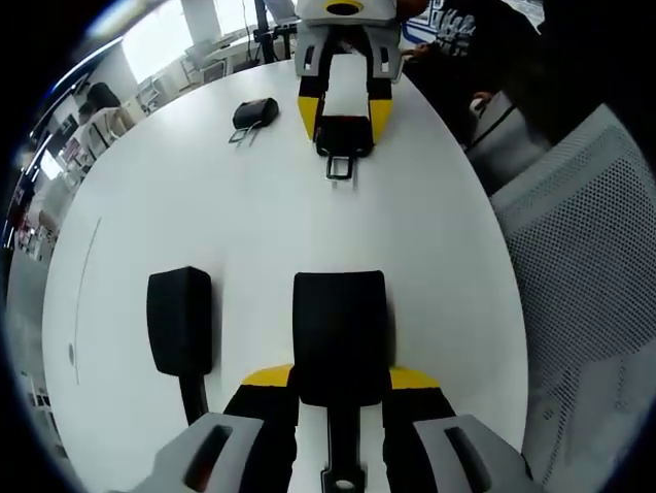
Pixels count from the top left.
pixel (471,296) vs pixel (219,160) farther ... Pixel (219,160)
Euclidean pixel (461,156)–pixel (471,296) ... 0.155 m
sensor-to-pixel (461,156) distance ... 0.192 m
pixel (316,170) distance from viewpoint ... 0.193 m
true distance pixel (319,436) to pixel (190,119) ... 0.492 m
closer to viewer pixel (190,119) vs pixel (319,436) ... Pixel (319,436)
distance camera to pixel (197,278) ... 0.134 m
